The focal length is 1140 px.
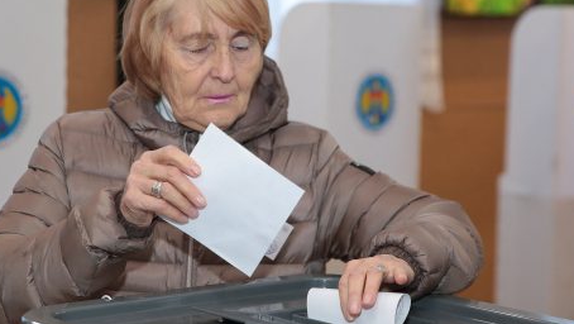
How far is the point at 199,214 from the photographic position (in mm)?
1394

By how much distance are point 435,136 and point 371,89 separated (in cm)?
184

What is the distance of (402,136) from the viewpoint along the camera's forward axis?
367 cm

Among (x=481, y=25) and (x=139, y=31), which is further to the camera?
(x=481, y=25)

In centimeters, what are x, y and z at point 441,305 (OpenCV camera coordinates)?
(19, 18, 140)

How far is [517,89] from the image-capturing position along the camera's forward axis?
14.9 ft

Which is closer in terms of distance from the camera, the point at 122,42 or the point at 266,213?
the point at 266,213

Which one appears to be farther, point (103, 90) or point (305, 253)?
point (103, 90)

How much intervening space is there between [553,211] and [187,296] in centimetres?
327

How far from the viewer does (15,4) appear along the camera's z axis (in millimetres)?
2744

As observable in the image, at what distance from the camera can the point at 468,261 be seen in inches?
64.5

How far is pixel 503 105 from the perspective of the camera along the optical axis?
5.63 m

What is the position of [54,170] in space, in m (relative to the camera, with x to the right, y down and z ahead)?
(-0.35, 0.01, 1.70)

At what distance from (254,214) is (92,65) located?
2.67 meters

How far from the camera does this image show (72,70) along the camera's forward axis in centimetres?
392

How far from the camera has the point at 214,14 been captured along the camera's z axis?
66.0 inches

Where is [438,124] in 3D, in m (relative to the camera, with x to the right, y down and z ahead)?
(0.71, -0.17, 5.37)

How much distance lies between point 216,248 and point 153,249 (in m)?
0.28

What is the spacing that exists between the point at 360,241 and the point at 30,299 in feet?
1.76

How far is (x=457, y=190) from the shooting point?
5.48 meters

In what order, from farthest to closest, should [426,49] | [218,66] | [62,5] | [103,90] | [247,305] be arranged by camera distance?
1. [426,49]
2. [103,90]
3. [62,5]
4. [218,66]
5. [247,305]

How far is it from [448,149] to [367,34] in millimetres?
1965

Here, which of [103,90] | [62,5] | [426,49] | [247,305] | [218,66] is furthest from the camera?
[426,49]
